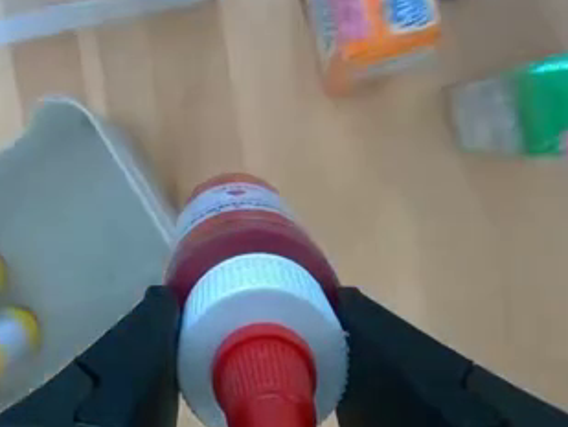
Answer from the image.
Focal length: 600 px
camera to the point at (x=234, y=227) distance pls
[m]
0.11m

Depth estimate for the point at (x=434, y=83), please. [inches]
15in

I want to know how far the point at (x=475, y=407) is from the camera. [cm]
7cm

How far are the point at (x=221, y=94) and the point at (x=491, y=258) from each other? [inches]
8in

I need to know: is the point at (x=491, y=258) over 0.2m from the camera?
yes

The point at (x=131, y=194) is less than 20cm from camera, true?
no

